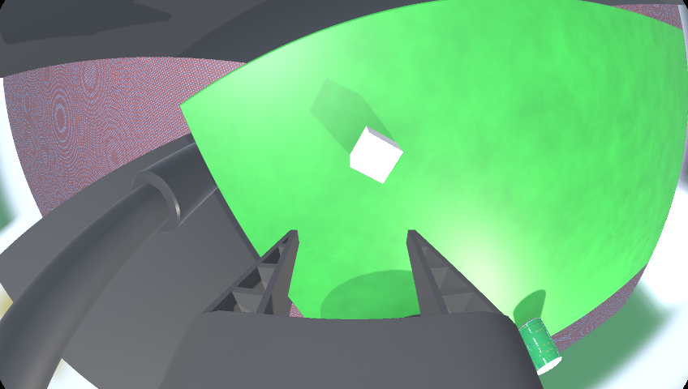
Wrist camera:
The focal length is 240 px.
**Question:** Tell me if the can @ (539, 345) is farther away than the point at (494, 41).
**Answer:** yes

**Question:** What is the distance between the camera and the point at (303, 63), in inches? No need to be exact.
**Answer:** Roughly 8 in from the viewpoint.

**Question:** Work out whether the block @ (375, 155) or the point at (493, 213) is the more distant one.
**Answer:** The point at (493, 213), I'd say.

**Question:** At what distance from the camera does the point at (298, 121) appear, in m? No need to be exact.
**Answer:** Maybe 0.22 m.

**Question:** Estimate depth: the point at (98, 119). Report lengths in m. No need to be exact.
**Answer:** 1.01 m from the camera.

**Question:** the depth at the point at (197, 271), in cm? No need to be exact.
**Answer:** Its depth is about 55 cm.

